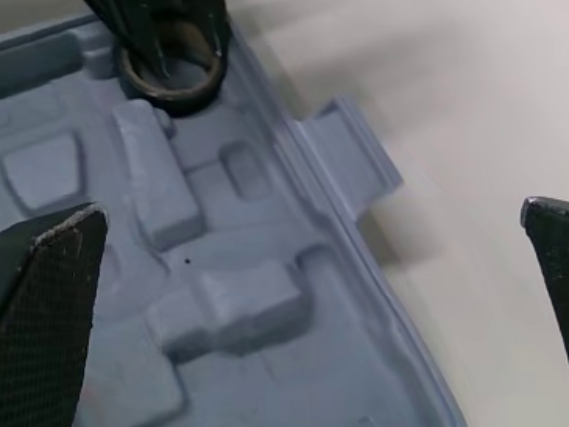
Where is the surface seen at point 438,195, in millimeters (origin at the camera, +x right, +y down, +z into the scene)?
(57, -7, 227)

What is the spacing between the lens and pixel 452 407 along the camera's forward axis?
0.179 m

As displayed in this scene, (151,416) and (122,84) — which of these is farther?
(122,84)

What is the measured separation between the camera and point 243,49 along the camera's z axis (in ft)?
0.751

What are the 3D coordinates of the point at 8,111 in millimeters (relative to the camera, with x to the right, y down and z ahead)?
(-103, -38, 222)

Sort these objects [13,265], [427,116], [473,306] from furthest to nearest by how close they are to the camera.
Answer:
[427,116] > [473,306] > [13,265]

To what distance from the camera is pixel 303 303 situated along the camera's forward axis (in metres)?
0.196

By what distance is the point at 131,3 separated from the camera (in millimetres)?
208

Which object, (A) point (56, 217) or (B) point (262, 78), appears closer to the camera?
(A) point (56, 217)

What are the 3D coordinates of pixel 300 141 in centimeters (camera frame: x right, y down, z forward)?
(0.5, -2.6, 21.4)

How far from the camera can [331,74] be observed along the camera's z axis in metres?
0.248

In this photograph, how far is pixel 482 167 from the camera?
234mm

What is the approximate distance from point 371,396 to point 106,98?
14.2 centimetres

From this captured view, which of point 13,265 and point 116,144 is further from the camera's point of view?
point 116,144

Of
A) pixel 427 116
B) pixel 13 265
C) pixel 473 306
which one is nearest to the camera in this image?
pixel 13 265

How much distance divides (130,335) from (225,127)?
82 mm

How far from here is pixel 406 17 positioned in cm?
26.5

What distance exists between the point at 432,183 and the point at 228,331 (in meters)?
0.095

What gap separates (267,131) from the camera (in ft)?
0.728

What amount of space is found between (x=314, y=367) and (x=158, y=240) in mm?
64

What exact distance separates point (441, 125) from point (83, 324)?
18.5cm

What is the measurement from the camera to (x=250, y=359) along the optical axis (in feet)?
0.630

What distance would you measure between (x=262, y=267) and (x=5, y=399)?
135mm
